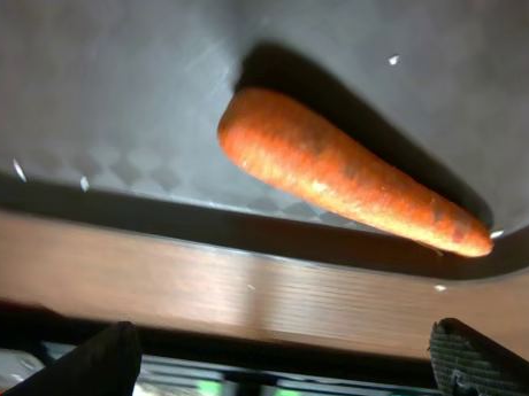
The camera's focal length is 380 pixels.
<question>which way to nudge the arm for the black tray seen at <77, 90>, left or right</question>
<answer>left</answer>
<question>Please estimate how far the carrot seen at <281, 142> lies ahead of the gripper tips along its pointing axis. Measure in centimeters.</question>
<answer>4.6 cm</answer>
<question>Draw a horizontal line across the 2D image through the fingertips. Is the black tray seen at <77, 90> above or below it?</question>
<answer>above</answer>
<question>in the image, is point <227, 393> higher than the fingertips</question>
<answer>no</answer>
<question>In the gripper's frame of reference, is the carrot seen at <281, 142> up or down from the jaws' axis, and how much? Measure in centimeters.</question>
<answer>up by 3.8 cm</answer>
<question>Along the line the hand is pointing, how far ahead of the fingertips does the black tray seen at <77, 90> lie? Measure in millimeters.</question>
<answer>73 mm</answer>
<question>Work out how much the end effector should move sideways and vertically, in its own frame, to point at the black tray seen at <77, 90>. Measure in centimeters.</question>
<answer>left by 7.7 cm; up by 5.1 cm</answer>
